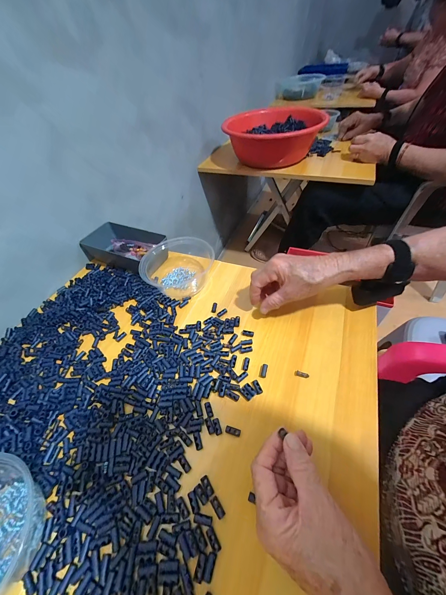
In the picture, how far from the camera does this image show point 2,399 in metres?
0.329

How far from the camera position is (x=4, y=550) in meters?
0.228

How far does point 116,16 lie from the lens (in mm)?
458

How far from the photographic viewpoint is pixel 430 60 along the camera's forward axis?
102.3 centimetres

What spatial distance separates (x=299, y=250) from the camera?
93.9 centimetres

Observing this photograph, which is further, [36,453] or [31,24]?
[31,24]

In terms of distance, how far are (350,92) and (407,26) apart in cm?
81.6

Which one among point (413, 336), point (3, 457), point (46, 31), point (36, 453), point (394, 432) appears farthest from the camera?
point (413, 336)

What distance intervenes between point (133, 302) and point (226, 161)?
71.4 cm

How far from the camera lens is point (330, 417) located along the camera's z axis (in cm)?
28.3

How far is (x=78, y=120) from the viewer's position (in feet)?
1.496

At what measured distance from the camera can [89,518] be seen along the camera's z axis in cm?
24.0

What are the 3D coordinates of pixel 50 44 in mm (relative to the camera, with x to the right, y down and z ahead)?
(-284, -415, 378)

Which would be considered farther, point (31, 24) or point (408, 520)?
point (31, 24)

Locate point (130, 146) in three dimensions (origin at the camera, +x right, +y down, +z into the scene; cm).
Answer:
(-23.1, -37.7, 57.7)

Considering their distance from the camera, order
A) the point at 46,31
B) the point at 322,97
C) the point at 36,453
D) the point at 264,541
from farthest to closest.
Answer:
the point at 322,97 → the point at 46,31 → the point at 36,453 → the point at 264,541

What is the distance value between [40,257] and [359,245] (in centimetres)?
128.2

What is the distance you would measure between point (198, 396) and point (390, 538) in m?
0.270

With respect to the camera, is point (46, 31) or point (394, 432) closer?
point (394, 432)

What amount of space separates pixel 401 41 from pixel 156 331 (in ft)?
8.197

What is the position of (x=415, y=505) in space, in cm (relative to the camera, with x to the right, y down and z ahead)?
(20.4, 22.0, 24.4)

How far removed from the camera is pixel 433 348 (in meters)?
0.337

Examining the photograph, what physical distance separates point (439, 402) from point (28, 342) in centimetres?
64.0
